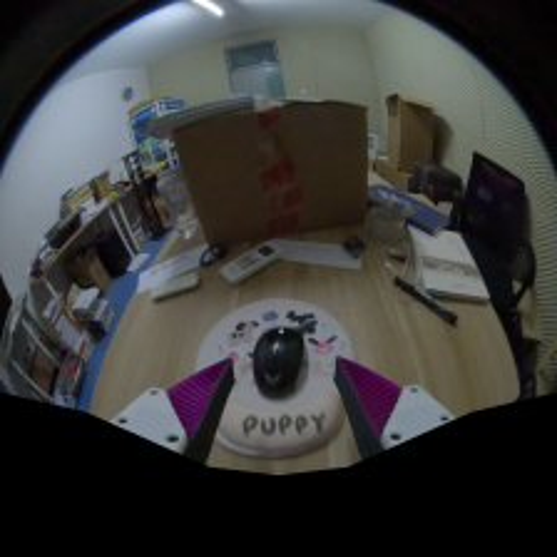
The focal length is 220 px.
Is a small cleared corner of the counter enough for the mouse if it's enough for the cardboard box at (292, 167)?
yes

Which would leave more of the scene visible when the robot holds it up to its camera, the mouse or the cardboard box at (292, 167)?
the mouse

